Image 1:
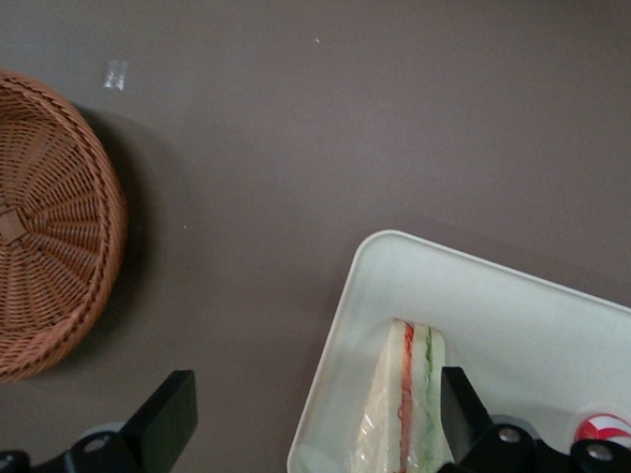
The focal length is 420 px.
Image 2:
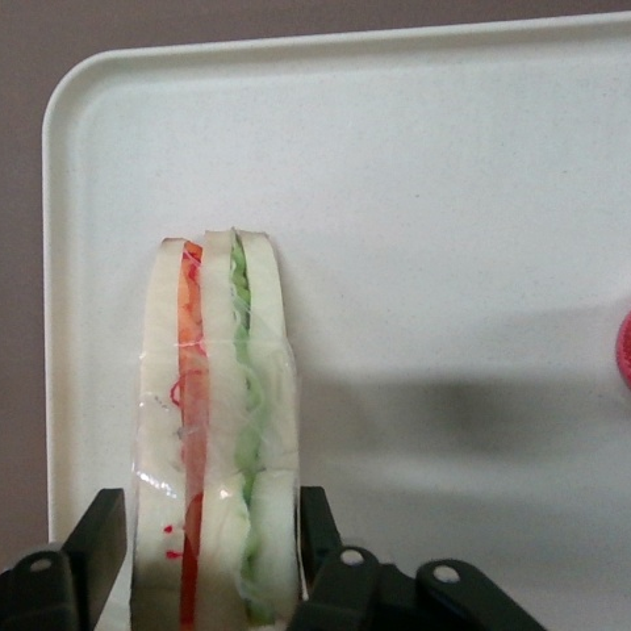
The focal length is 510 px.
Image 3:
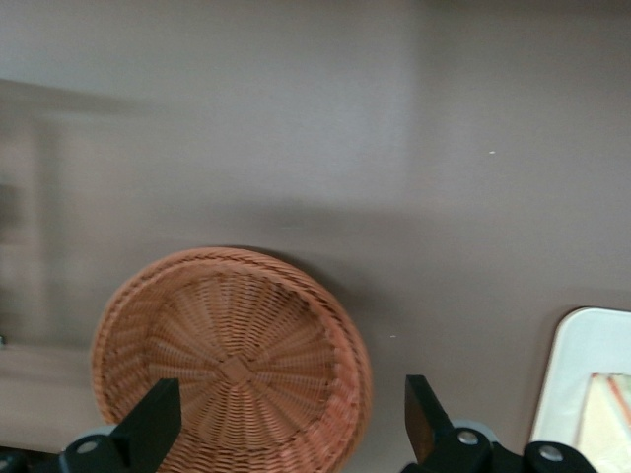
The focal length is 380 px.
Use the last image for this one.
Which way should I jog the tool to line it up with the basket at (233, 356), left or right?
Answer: left
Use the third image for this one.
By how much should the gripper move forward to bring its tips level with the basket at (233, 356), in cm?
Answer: 26
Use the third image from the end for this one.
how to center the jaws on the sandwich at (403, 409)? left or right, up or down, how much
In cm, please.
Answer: 6 right / 12 down
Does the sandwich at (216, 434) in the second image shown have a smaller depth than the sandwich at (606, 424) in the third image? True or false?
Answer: True
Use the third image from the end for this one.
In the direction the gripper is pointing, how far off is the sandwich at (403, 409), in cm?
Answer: 14
